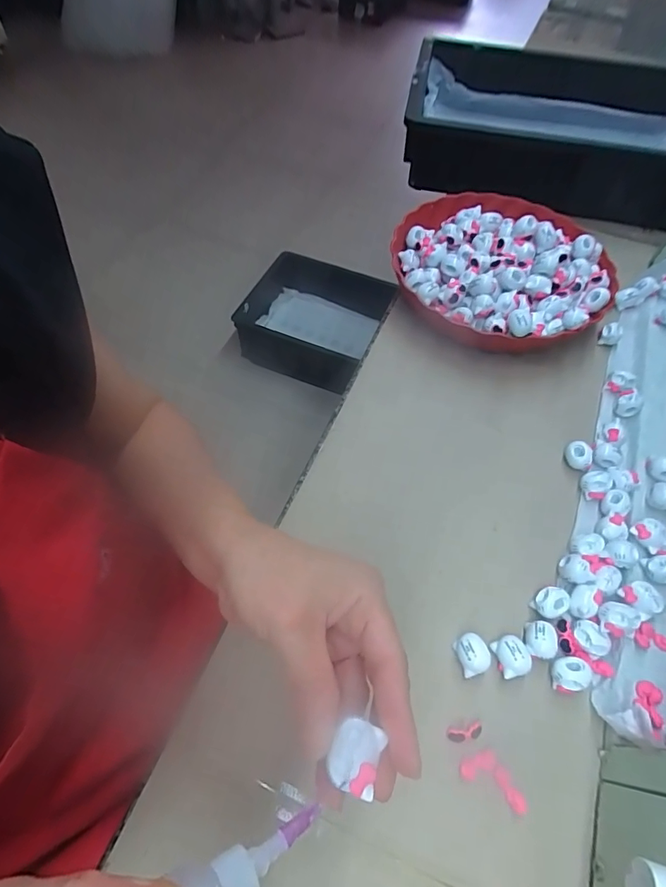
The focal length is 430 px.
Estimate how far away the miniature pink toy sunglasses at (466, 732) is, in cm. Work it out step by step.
Endpoints: (446, 736), (482, 727)
Real span ≈ 2.5 cm
Span in the image = √((482 − 446)² + (736 − 727)²) = 37 px
Distance from the camera = focal length × real span ÷ span in the image = 430 × 2.5 ÷ 37 = 29.1 cm
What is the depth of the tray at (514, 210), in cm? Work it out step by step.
Endpoints: (391, 266), (616, 268)
Real span ≈ 25.4 cm
Span in the image = √((616 − 391)² + (268 − 266)²) = 225 px
Distance from the camera = focal length × real span ÷ span in the image = 430 × 25.4 ÷ 225 = 48.5 cm
